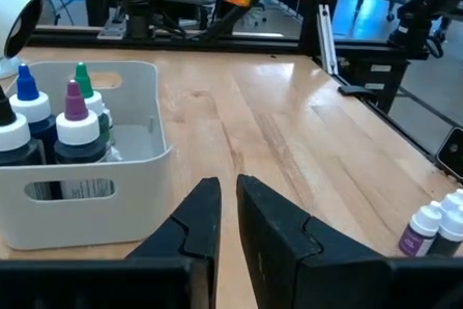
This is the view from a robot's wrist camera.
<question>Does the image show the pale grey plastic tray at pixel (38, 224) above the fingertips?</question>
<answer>no</answer>
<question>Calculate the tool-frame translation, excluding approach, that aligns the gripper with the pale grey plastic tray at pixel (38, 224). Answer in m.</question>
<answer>left: 0.123 m / down: 0.094 m</answer>
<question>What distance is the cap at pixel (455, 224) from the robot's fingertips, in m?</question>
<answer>0.243 m</answer>
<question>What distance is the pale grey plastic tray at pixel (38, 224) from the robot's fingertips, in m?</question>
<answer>0.187 m</answer>
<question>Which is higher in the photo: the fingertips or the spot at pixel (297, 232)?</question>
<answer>the fingertips</answer>
